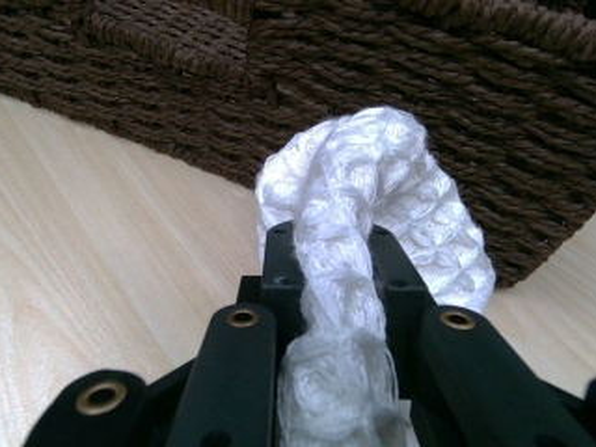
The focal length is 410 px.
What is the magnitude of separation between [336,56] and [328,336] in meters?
0.114

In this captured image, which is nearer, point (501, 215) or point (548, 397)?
point (548, 397)

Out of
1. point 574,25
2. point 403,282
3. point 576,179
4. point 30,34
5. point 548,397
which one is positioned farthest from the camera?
point 30,34

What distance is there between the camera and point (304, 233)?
0.286 ft

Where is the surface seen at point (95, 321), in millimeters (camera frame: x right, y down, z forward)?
(-84, 40, 164)

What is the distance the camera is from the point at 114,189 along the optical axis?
211mm

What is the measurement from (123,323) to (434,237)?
0.127 meters

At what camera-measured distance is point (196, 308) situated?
0.575 ft

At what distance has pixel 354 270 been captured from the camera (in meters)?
0.079

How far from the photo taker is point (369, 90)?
6.12 inches

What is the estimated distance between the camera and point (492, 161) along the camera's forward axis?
0.158 m

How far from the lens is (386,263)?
0.087 metres

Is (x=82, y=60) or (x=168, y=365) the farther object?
(x=82, y=60)

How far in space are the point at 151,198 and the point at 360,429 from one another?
6.99 inches

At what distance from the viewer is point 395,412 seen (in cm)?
6.8

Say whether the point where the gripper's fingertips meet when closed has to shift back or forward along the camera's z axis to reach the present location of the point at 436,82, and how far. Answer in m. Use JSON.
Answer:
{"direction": "forward", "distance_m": 0.031}

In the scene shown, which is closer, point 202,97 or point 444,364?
point 444,364

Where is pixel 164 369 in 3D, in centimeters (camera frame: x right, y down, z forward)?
(-5.2, 5.7, 15.7)

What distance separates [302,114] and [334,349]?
128mm

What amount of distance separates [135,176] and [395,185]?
6.49 inches

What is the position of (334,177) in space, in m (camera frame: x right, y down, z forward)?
(0.008, -0.010, 0.091)

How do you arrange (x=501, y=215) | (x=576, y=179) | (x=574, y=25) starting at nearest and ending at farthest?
(x=574, y=25) → (x=576, y=179) → (x=501, y=215)

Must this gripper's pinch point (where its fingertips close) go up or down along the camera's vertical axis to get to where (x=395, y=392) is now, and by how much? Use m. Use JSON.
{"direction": "down", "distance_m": 0.023}

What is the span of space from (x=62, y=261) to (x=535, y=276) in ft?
0.770

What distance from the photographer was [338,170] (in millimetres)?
92

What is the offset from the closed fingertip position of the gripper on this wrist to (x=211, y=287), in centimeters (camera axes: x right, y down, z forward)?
(-4.5, 2.3, 7.0)

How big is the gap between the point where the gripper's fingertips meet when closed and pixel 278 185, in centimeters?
2.4
